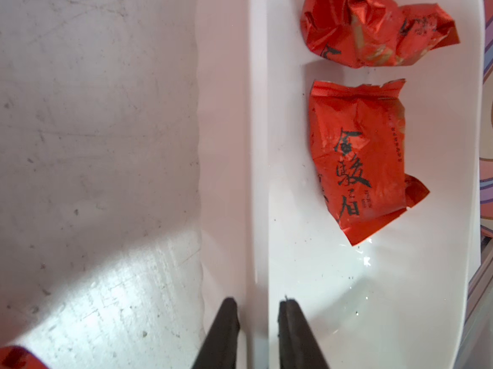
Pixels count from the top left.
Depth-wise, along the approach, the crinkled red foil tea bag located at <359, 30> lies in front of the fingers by 9.1 cm.
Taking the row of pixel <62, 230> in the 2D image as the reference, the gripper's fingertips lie below it.
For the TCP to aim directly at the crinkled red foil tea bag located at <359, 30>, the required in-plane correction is 5.1 cm to the right and 7.6 cm up.
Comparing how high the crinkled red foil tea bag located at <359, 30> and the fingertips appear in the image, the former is higher.
